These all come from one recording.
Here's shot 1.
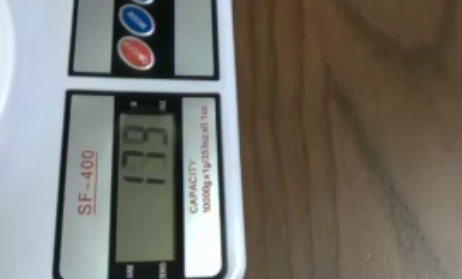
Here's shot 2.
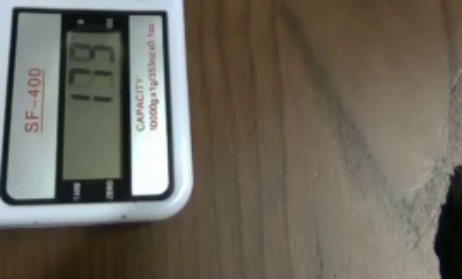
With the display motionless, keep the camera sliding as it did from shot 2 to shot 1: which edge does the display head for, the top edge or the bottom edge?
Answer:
the bottom edge
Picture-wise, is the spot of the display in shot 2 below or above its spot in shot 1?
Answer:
above
